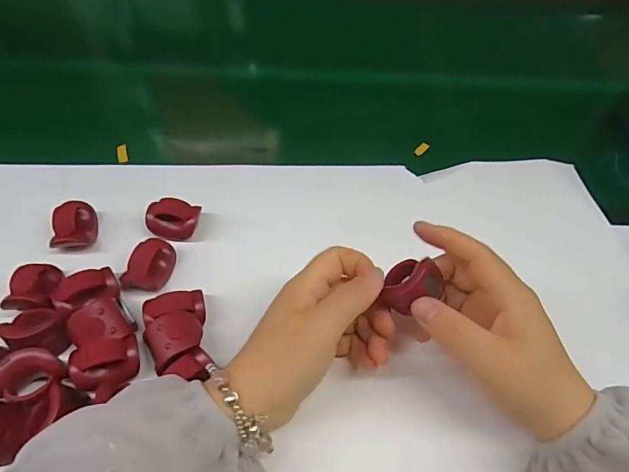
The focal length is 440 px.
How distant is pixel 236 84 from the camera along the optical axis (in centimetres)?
150.0

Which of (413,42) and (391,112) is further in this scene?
(391,112)

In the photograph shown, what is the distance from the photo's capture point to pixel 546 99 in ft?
3.56

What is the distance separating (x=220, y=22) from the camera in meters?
1.33

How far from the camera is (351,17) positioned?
1332mm

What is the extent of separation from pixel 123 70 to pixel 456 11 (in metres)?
1.04

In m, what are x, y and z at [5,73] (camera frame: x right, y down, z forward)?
(-0.948, -0.499, 1.373)

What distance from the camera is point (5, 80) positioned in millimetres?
1374

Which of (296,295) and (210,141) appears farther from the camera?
(210,141)

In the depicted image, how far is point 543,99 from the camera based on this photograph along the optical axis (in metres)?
1.10

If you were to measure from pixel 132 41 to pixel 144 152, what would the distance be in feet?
1.19

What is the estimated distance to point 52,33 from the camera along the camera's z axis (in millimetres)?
1347

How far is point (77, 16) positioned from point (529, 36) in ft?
4.21

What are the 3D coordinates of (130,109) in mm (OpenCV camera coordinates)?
(-612, -422, 1474)

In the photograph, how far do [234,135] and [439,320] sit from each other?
144.9cm

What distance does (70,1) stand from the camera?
4.240 feet

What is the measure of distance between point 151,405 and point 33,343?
11.3 centimetres

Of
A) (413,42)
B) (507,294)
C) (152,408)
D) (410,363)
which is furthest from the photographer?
(413,42)

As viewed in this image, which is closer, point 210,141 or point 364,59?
point 364,59

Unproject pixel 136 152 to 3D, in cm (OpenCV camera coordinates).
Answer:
(-61.8, -29.0, 154.0)

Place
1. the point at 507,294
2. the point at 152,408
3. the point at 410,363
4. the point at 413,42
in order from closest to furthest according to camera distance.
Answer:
the point at 152,408, the point at 507,294, the point at 410,363, the point at 413,42

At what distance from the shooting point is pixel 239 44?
139.5 cm

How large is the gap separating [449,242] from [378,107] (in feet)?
4.28
